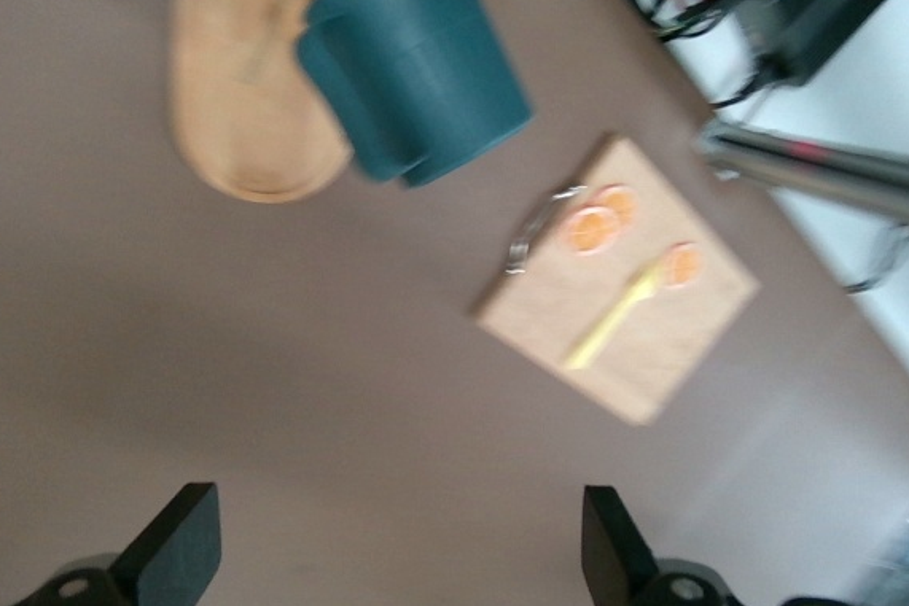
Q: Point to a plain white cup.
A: not visible
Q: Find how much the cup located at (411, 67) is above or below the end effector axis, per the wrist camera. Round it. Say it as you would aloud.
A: fifteen centimetres up
